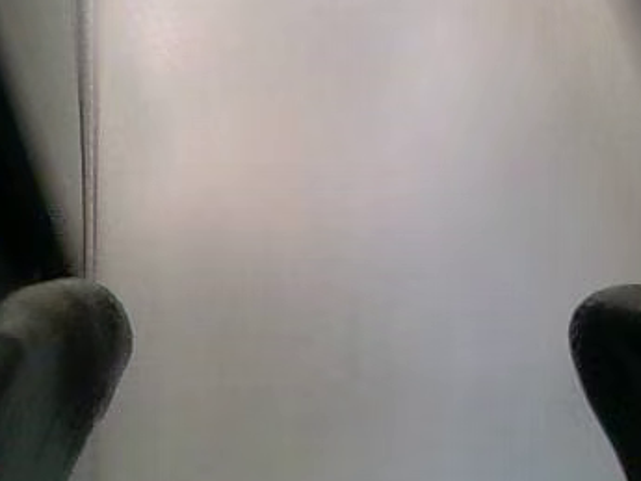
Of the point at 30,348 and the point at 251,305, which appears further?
the point at 251,305

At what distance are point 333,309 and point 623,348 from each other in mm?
709

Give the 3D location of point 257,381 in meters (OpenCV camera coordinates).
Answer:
(-0.063, 0.144, 0.754)

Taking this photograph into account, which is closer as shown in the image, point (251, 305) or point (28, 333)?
point (28, 333)

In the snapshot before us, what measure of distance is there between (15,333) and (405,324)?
740mm

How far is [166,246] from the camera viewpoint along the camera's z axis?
80.3cm

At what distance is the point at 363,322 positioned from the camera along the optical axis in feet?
2.614

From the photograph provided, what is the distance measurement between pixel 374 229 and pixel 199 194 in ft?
0.658

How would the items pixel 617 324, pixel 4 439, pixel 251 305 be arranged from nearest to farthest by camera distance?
pixel 4 439 < pixel 617 324 < pixel 251 305

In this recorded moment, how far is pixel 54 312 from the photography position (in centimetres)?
8.6

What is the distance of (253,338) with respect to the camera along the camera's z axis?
30.41 inches

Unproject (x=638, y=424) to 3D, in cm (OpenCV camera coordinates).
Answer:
(3.8, 2.2, 9.0)

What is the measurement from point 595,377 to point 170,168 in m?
0.780

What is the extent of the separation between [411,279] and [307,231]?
0.127 meters

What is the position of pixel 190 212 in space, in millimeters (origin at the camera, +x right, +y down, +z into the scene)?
(-143, -30, 825)

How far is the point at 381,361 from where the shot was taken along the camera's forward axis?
781 millimetres

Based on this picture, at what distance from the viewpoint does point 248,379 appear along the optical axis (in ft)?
2.472

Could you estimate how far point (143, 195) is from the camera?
2.710 feet

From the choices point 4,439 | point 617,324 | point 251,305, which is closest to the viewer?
point 4,439

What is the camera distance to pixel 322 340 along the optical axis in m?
0.782

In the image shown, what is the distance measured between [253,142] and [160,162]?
0.111 metres

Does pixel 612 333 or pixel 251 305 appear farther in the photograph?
pixel 251 305

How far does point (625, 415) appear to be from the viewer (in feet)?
0.307
